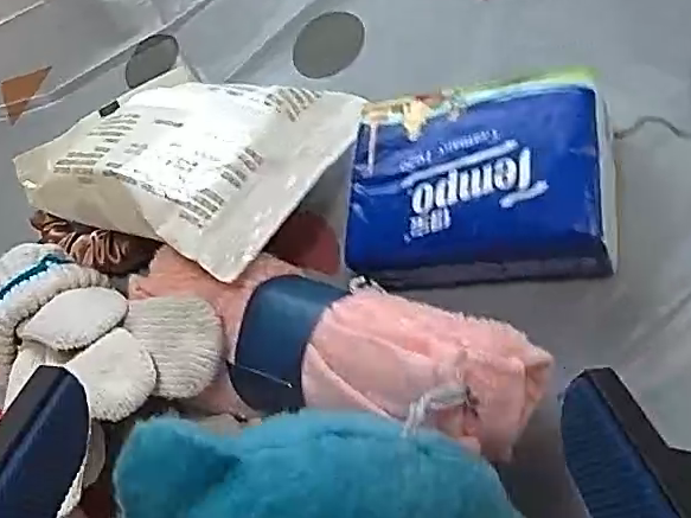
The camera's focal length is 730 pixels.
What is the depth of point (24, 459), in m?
0.09
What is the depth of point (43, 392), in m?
0.10
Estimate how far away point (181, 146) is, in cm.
21.4
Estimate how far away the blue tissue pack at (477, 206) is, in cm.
20.4
